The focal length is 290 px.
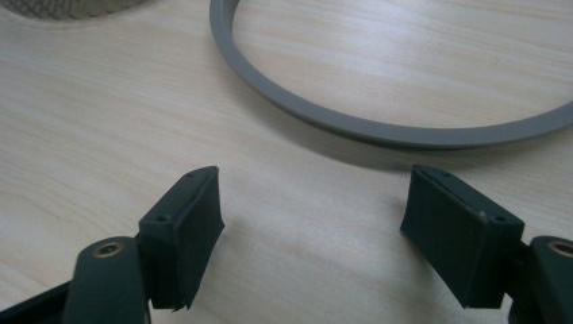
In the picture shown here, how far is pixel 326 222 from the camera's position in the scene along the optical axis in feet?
0.362

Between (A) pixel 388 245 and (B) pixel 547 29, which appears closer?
(A) pixel 388 245

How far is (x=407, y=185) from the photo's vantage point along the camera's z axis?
115 millimetres

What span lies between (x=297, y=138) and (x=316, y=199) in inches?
1.17

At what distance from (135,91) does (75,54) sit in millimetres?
57

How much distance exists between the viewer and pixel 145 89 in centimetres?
15.3

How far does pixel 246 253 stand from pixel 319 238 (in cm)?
2.7

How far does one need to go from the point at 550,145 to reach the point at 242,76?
13.2 centimetres

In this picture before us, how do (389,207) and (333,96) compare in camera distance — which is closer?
(389,207)

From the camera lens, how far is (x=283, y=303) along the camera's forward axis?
0.322ft

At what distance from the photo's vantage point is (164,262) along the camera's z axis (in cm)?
6.5

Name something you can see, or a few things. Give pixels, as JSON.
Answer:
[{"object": "ring", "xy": [350, 124]}]

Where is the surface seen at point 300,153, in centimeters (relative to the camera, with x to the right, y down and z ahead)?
(0.6, -0.4, 12.6)

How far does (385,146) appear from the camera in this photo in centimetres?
12.2

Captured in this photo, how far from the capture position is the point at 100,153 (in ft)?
0.443

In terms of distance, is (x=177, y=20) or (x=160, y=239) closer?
(x=160, y=239)

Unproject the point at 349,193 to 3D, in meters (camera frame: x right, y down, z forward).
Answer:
(0.025, 0.012, 0.115)

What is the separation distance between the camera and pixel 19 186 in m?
0.130
